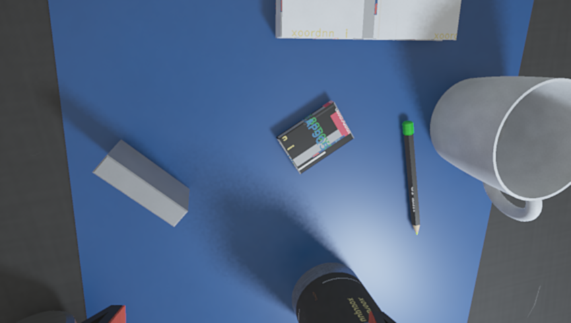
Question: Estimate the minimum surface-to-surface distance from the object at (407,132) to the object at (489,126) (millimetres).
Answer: 17

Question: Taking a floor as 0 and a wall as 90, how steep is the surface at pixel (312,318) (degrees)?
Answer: 90

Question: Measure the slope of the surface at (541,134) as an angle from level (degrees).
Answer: 87

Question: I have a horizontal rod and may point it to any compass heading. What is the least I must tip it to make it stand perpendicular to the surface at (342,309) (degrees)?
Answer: 0

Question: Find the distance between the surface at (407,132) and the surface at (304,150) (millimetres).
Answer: 86

